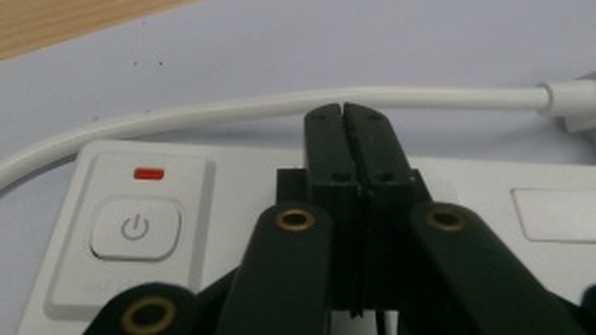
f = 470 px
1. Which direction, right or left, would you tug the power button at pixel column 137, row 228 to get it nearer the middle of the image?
right
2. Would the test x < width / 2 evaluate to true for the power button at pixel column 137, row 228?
yes
